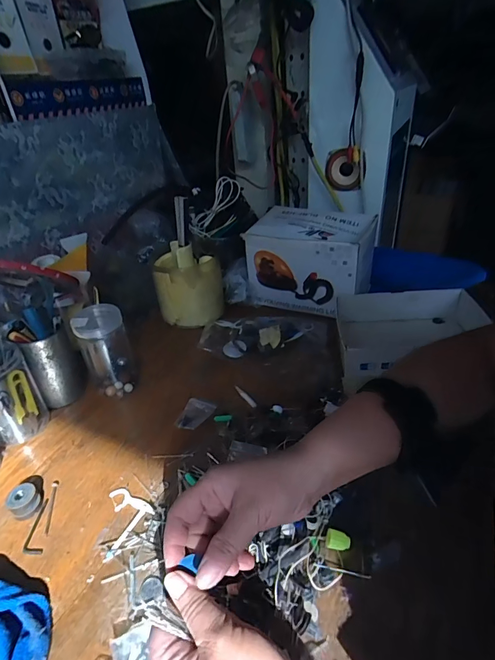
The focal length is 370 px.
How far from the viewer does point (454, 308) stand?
0.611 metres

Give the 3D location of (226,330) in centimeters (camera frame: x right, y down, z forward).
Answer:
(-3.5, 0.1, 64.0)

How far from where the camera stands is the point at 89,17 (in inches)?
28.72

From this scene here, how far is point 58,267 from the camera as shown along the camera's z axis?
56.0 cm

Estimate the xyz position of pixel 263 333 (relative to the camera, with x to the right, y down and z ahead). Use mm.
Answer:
(26, 5, 601)

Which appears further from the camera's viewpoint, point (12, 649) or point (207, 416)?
point (207, 416)

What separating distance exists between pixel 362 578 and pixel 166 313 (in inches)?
19.42

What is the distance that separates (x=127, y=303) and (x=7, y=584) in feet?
1.460

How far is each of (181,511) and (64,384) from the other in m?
0.324

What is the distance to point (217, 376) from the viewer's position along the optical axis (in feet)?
1.834

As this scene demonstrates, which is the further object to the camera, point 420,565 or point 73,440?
point 73,440

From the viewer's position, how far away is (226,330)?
0.641 meters

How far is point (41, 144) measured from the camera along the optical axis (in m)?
0.611

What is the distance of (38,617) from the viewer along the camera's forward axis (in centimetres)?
31.3

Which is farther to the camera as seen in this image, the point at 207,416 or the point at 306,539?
the point at 207,416

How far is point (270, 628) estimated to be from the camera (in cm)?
29.7

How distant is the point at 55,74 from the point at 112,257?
32.7 centimetres

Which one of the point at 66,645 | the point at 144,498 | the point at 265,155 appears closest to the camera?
the point at 66,645

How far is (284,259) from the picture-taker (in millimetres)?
640

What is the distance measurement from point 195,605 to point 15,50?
80.0cm

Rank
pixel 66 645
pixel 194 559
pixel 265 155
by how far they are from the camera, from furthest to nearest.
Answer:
pixel 265 155 > pixel 66 645 > pixel 194 559

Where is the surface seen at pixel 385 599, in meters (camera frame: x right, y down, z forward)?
(0.114, 0.223, 0.309)

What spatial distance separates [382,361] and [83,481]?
403mm
